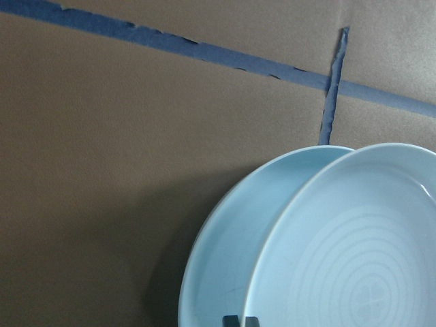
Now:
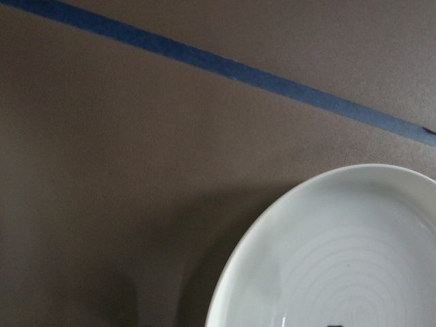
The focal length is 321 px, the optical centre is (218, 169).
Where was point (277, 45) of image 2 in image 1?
out of view
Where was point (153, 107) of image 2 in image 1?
out of view
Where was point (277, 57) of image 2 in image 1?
out of view
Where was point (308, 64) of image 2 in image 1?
out of view
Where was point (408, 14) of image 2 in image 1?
out of view
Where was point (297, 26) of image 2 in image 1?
out of view
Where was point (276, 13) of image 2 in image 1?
out of view
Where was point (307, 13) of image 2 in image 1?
out of view
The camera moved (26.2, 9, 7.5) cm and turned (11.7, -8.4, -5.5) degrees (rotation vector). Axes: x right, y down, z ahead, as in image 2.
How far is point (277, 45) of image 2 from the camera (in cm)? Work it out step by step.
Same point in image 1: out of view, so can't triangulate
Depth by eye ≈ 18.2 cm
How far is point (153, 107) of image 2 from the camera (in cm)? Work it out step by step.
Same point in image 1: out of view, so can't triangulate
Depth by eye ≈ 16.4 cm
